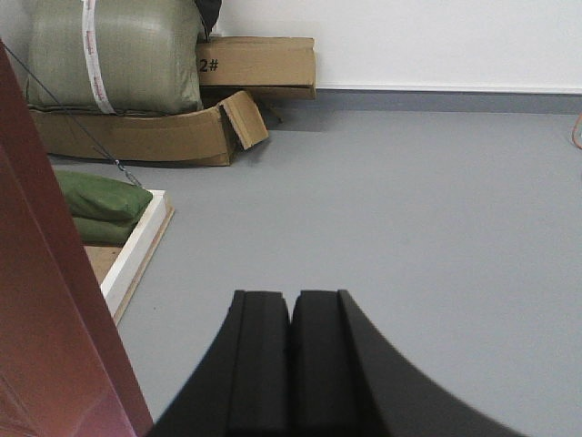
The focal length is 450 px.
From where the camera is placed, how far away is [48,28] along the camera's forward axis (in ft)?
5.29

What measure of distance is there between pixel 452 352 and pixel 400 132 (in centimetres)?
116.4

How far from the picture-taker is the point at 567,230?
1.51m

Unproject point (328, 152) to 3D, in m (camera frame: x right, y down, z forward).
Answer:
(0.164, -0.226, 1.945)

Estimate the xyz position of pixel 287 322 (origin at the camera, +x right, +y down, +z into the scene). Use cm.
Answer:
(-0.1, 3.1, 11.7)

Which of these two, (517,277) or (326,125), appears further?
(326,125)

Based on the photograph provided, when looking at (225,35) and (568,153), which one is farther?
(225,35)

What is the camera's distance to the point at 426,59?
2085 mm

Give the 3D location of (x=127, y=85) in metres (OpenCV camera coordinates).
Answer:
(-0.590, -0.433, 1.635)

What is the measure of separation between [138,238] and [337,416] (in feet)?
4.54

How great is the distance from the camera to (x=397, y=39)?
204.3 cm

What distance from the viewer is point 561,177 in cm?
175.6

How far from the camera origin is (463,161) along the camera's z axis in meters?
1.86

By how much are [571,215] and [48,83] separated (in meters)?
1.91

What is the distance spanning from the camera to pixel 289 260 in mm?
1423

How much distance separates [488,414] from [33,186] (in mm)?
979

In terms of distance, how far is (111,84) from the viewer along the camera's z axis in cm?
163.6

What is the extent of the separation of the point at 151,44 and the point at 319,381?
172.4cm

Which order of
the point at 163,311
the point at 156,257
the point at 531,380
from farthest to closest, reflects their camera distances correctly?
the point at 156,257
the point at 163,311
the point at 531,380

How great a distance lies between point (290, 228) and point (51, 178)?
4.016ft

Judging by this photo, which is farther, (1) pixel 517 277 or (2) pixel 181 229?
(2) pixel 181 229

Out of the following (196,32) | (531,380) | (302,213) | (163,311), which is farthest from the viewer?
(196,32)

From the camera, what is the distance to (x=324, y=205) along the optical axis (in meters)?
1.65
